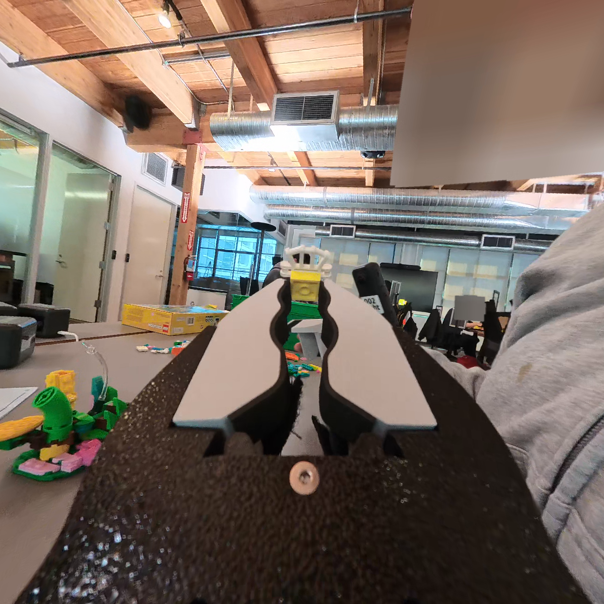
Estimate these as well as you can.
Is the surface at (180,120) located more distant from the camera compared to the surface at (559,222)? Reply YES or NO. NO
Estimate the camera's range to the surface at (351,144). A rough figure will do. 279 cm
Depth reading at the surface at (384,45)? A rough figure will do. 251 cm
What's the distance to the surface at (74,65) from the camera position? A rough figure will do. 314 cm
